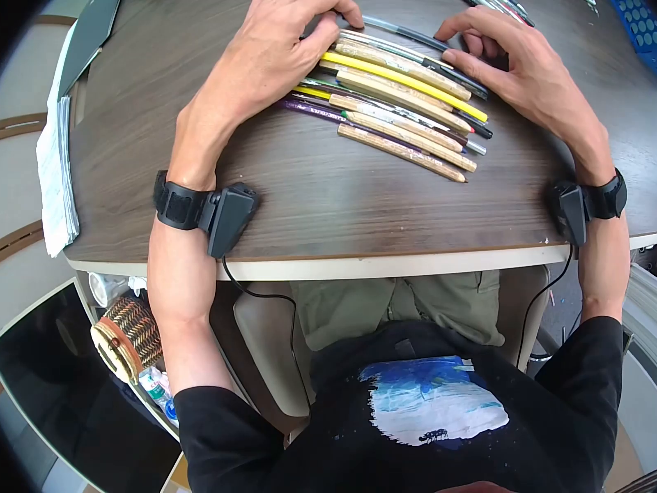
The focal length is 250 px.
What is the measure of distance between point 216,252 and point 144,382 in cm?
69.1

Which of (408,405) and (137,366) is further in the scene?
(137,366)

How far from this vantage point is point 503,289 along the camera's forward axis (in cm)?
37.4

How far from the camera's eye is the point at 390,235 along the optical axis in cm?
22.4

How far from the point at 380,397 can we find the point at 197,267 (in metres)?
0.238

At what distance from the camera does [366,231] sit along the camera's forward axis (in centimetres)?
22.6

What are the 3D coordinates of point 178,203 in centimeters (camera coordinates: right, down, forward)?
(-12.3, -3.5, 17.8)

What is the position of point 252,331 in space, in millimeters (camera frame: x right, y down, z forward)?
(-145, 159, 444)

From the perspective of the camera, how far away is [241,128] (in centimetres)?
21.5

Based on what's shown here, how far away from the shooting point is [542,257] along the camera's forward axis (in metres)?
0.210

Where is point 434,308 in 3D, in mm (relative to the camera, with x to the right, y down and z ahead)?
(171, 101, 373)

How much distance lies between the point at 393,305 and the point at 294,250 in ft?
0.765

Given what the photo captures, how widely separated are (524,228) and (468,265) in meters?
0.073

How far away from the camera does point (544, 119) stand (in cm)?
12.5

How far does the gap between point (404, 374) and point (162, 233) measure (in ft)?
0.997

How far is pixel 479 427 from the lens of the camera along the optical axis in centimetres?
17.1

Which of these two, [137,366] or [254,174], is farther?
[137,366]

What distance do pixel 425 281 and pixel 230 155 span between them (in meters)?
0.334

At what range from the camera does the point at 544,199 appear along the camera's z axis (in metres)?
0.183

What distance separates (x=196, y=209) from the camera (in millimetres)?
194
